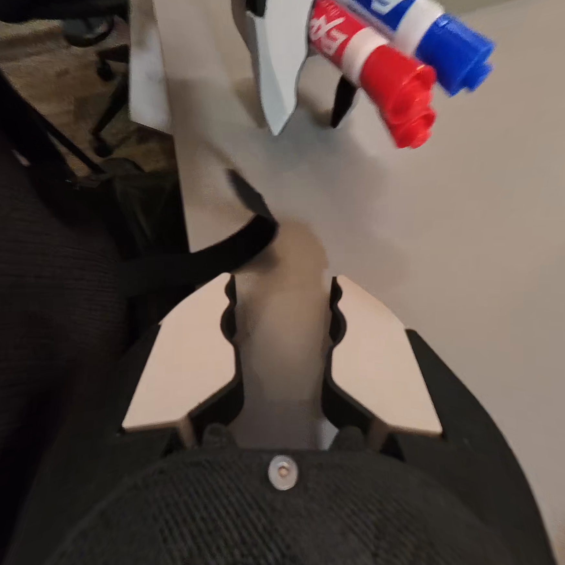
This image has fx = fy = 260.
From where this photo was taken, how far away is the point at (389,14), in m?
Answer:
Close to 0.108 m.
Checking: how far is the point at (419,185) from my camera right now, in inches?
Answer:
Roughly 6.9 in from the viewpoint.
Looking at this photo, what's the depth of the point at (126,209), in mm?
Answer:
The camera is 247 mm from the point at (126,209).
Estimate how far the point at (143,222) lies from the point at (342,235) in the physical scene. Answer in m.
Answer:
About 0.185 m, straight-line.
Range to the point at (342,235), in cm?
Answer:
Estimated at 16.8 cm.
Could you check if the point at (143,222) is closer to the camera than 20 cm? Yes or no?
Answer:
No
